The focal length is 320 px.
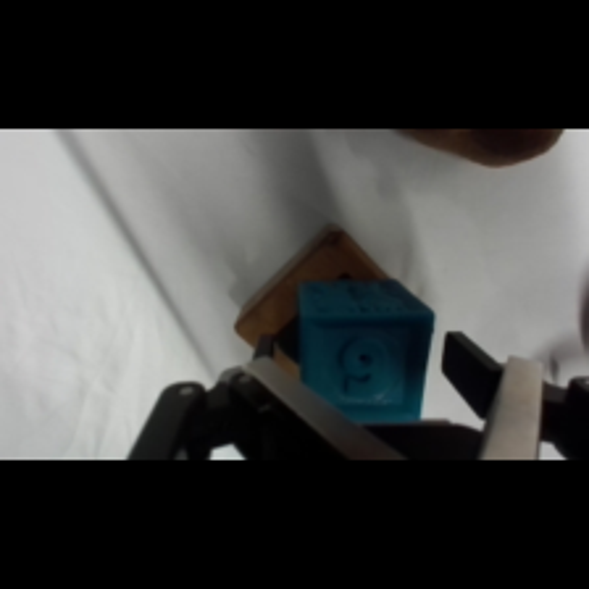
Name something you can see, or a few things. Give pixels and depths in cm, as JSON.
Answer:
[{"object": "blue cube", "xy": [364, 351], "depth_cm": 14.3}, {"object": "tan wooden block", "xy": [293, 287], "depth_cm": 18.5}]

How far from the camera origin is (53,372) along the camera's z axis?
24.5cm

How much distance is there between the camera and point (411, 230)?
209mm

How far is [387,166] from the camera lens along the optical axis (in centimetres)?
19.7

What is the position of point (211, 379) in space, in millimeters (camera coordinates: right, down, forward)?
(-65, 63, 246)

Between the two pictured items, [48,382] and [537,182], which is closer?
[537,182]

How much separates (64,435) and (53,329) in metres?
0.096

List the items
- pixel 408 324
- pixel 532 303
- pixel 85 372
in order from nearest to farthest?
1. pixel 408 324
2. pixel 532 303
3. pixel 85 372

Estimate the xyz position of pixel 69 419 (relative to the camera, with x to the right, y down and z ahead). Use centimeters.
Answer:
(-18.4, 9.9, 25.9)

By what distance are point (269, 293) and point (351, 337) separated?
0.215 ft

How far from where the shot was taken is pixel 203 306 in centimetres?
22.7

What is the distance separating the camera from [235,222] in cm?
20.9

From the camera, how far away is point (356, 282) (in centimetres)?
17.9

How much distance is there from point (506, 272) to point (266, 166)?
0.174 metres

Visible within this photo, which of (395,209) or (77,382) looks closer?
(395,209)

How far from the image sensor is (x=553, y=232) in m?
0.208

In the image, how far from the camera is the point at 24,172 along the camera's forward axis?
0.200 meters

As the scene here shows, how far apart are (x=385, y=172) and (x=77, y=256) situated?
0.211 meters
